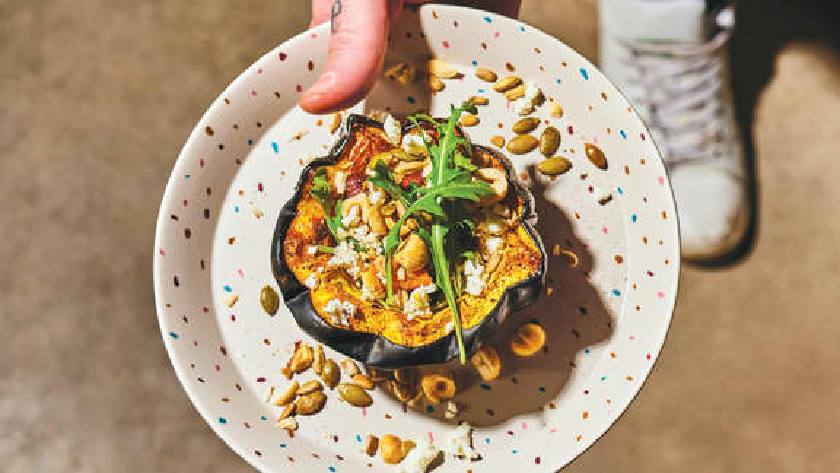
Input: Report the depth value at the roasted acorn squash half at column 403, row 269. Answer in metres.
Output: 0.415 metres or so.
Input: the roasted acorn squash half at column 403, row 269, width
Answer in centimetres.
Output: Somewhere near 12.5 centimetres.
